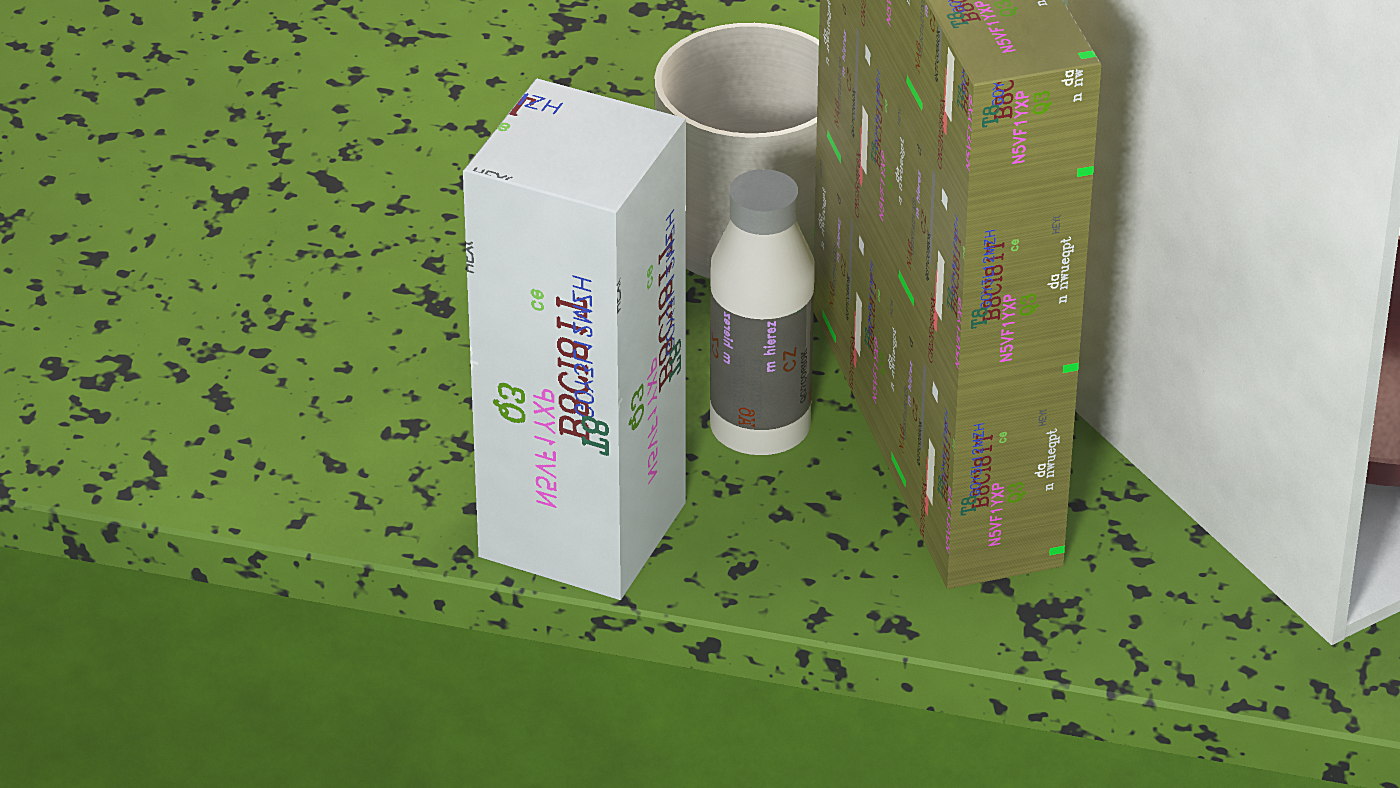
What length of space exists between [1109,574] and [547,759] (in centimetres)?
101.6

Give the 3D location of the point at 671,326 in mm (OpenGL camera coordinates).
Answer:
(-12, 29, -1878)

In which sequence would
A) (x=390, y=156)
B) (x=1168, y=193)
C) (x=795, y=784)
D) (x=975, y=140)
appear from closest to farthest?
(x=975, y=140) < (x=1168, y=193) < (x=390, y=156) < (x=795, y=784)

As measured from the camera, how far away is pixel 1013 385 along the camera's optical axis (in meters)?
1.853

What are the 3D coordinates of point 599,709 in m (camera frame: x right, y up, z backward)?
(-0.067, -0.210, -2.928)

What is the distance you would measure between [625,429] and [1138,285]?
0.241 meters

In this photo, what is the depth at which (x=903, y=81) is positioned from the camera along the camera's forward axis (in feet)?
6.043

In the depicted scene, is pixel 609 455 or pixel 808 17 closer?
pixel 609 455

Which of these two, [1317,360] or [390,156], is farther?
[390,156]

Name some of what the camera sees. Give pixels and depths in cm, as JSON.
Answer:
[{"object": "bottle", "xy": [761, 319], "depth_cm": 193.6}]

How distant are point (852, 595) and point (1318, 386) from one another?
0.750 feet

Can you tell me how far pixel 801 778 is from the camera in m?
2.879

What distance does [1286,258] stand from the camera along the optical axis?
1.816m

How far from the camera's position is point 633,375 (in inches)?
72.81

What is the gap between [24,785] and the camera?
2873mm

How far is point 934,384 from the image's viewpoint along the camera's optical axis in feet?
6.167

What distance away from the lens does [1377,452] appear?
1974 millimetres

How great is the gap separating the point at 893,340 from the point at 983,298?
0.397 feet
